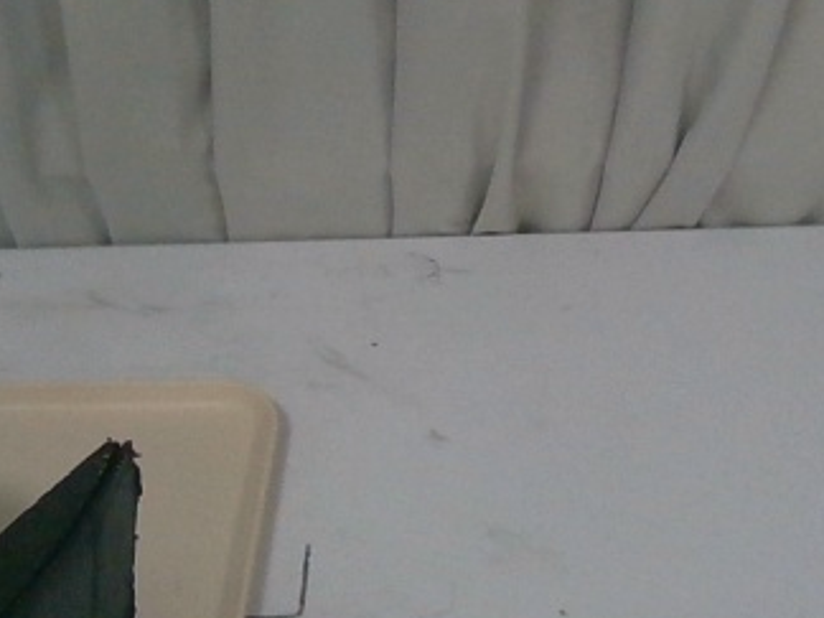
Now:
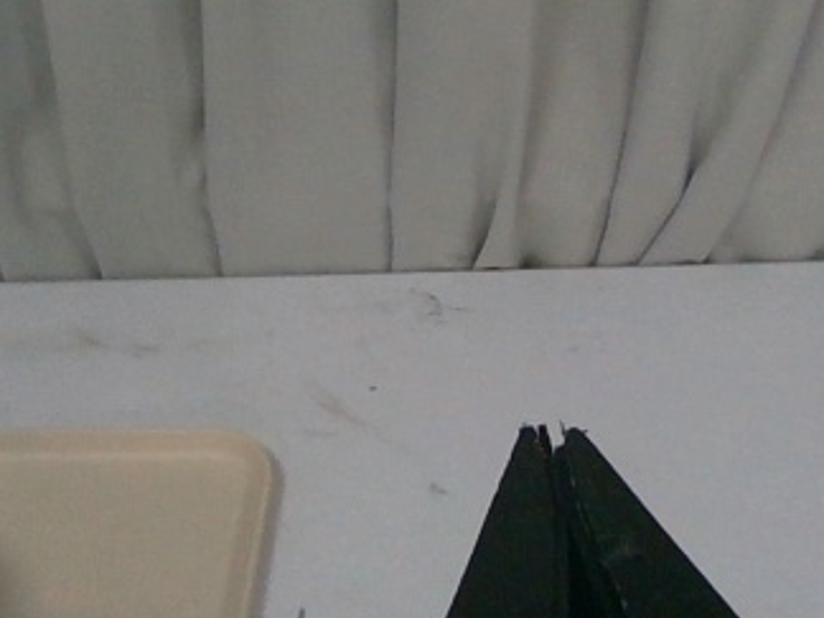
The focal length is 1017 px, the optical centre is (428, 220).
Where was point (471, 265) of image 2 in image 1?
[469, 230]
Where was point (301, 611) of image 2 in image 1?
[307, 546]
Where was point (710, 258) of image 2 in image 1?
[701, 222]
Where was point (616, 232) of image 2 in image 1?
[610, 196]
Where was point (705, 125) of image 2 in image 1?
[694, 91]
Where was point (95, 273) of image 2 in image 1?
[105, 238]
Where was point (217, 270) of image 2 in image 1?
[223, 235]
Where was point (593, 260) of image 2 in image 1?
[588, 224]
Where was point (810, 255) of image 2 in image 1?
[797, 220]
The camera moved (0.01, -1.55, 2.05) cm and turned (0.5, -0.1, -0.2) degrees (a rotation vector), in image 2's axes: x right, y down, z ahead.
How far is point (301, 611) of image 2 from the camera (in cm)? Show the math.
Same point in image 1: (307, 546)
Lens distortion: small
Without the rotation = (307, 546) rotated by (-0.5, 0.1, 0.2) degrees = (307, 555)
Disparity in y = 555 - 611 = -56 px
Pixels from centre = 555 - 220 = 335 px
Depth = (focal length * move down - pixels from centre * move ahead) / disparity = (1017 * (-1.55) - 335 * 2.05) / (-56) = (-1576.35 - 686.75) / (-56) = -2263.1 / (-56) = 40.4 cm
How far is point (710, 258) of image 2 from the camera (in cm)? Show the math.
Same point in image 1: (701, 222)
Lens distortion: small
Without the rotation = (701, 222) rotated by (-0.5, 0.1, 0.2) degrees = (703, 232)
Disparity in y = 232 - 258 = -26 px
Pixels from centre = 232 - 220 = 12 px
Depth = (focal length * move down - pixels from centre * move ahead) / disparity = (1017 * (-1.55) - 12 * 2.05) / (-26) = (-1576.35 - 24.6) / (-26) = -1600.95 / (-26) = 61.6 cm
